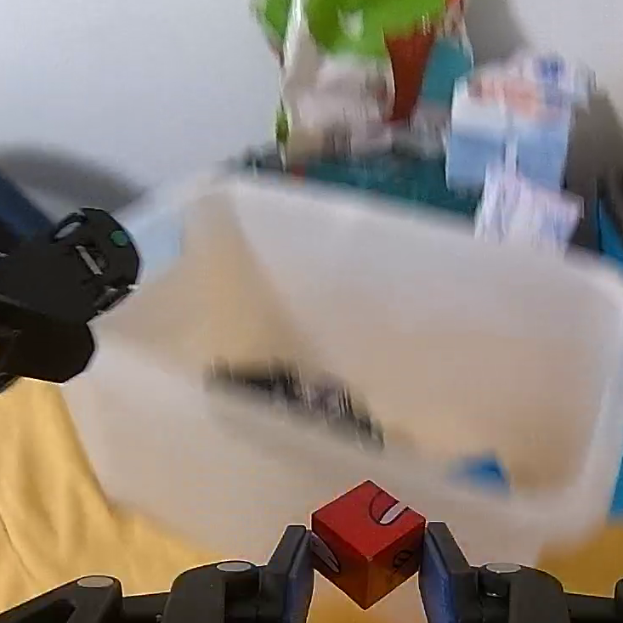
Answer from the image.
quick one: does the car move right or left to get to the red cube seen at (x=368, y=544)?
Answer:
right
From the red cube seen at (x=368, y=544), which vertical direction in the image leads to the car? Say up or down.
Answer:
up
